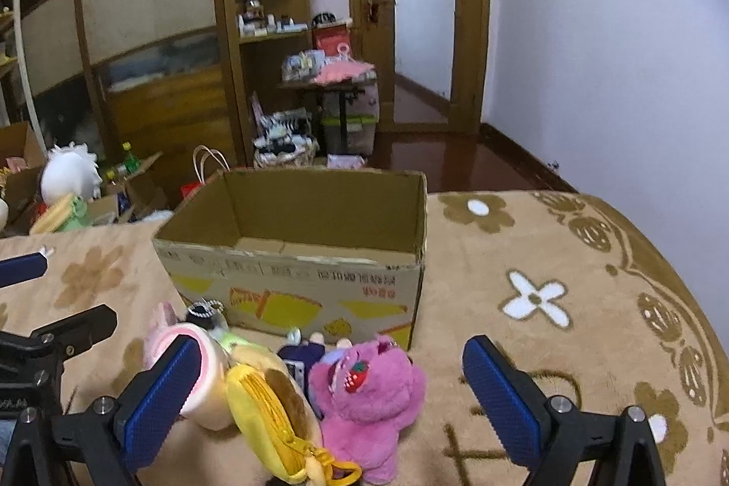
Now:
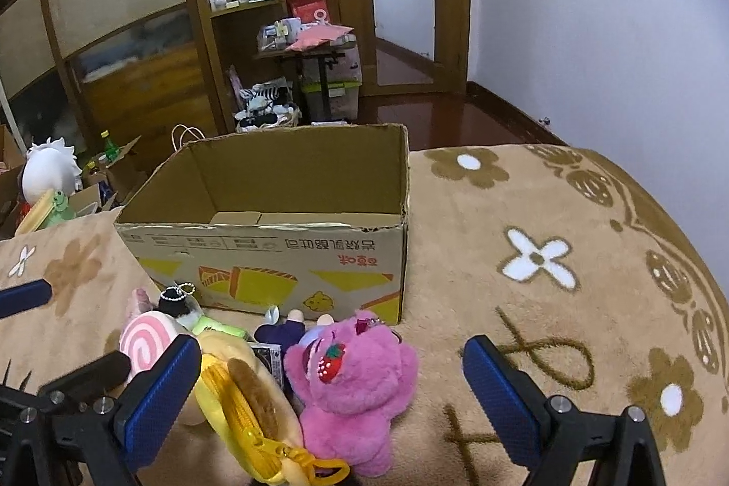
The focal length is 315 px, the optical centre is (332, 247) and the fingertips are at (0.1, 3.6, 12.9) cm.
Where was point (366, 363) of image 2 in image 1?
[385, 377]
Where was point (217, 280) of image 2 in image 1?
[246, 301]
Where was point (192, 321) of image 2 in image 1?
[218, 336]
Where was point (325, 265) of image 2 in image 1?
[350, 295]
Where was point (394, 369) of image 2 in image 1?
[407, 385]
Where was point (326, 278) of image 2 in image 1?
[348, 307]
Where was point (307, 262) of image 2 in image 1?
[334, 291]
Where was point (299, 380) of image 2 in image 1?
[322, 392]
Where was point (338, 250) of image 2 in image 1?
[363, 283]
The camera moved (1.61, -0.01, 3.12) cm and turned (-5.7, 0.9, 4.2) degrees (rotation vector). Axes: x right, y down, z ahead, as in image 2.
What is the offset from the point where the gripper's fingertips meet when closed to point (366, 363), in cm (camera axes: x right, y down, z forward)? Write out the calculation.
Same point in image 1: (385, 377)
Lens distortion: too large to triangulate
Depth ≈ 14.0 cm
Right of the camera ≈ 1.6 cm
Down from the camera ≈ 5.4 cm
From the fingertips = (right, down, depth) - fingertips = (1.6, 5.4, 14.0) - (0.1, 3.6, 12.9) = (1.5, 1.8, 1.1) cm
Between the fingers? no
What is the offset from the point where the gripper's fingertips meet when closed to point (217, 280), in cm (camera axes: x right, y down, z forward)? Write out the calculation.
Same point in image 1: (246, 301)
Lens distortion: too large to triangulate
Depth ≈ 24.7 cm
Right of the camera ≈ -9.5 cm
Down from the camera ≈ 2.8 cm
From the fingertips = (right, down, depth) - fingertips = (-9.5, 2.8, 24.7) - (0.1, 3.6, 12.9) = (-9.6, -0.8, 11.8) cm
Between the fingers? no
